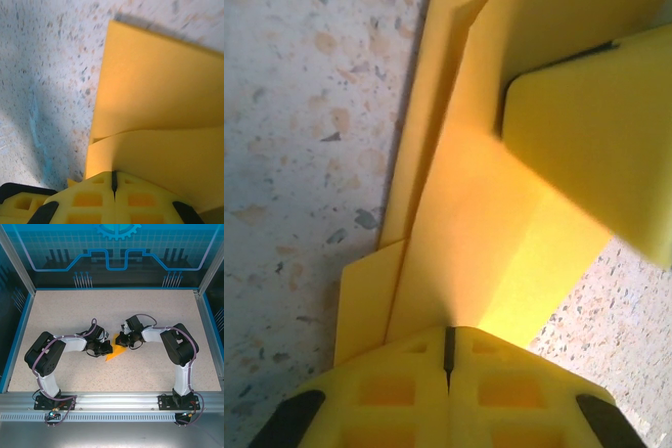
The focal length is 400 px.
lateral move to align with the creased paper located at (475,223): Right by 0.5 centimeters.
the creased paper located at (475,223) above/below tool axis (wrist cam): Up by 2.9 centimeters.
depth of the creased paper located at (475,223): 8.7 centimeters.
